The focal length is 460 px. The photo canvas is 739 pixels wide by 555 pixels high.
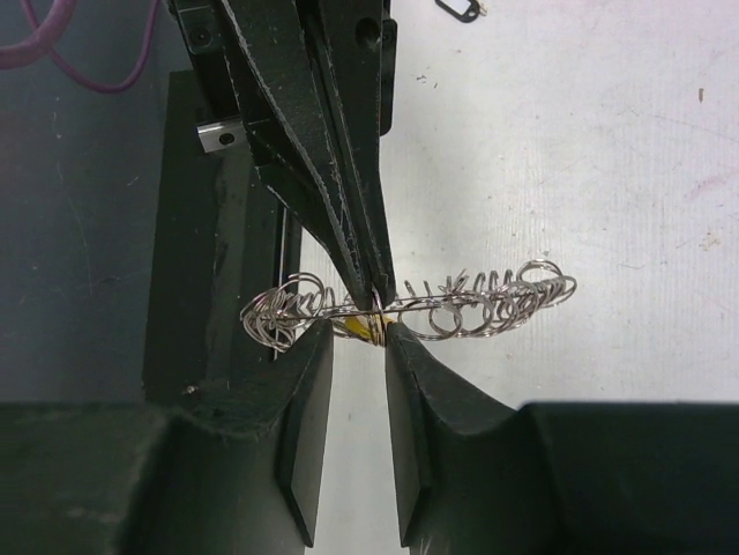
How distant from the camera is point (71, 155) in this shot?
1.639ft

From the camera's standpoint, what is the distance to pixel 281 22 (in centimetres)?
12.2

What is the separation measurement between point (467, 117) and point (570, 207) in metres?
0.124

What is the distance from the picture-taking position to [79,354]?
47.1 centimetres

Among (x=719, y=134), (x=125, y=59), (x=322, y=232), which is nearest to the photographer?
(x=322, y=232)

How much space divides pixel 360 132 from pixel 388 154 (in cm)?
30.4

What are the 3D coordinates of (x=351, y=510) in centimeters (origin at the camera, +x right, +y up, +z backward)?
(-1.4, -20.7, -40.0)

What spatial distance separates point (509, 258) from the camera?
0.396 metres

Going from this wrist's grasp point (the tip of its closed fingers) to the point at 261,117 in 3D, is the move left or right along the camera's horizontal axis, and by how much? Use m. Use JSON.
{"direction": "left", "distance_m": 0.035}

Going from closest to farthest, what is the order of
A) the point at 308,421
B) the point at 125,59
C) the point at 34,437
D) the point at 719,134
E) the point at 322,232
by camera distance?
the point at 34,437 → the point at 308,421 → the point at 322,232 → the point at 719,134 → the point at 125,59

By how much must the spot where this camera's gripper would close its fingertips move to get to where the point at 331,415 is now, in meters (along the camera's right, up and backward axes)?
(-0.029, -0.108, -0.263)

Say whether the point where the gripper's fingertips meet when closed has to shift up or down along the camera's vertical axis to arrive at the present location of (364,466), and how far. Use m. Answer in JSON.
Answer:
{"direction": "down", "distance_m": 0.150}

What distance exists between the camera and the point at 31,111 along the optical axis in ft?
1.697

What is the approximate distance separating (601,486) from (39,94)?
0.664m

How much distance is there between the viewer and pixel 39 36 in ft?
1.709

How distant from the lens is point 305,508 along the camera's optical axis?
0.315 ft

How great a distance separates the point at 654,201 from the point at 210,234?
1.329ft

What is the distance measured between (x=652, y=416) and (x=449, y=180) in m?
0.397

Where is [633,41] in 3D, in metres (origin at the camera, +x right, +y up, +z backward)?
(0.234, 0.206, -0.395)

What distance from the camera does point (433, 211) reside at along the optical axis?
0.414 meters

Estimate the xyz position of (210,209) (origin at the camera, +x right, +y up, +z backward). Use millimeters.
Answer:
(-157, 66, -457)

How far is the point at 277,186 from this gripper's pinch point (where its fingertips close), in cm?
6.7

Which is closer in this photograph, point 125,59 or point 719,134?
point 719,134

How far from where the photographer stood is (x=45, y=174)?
505 mm

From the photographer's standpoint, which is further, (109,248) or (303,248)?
(109,248)

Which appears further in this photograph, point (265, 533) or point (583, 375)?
point (583, 375)

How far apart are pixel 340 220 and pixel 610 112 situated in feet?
1.181
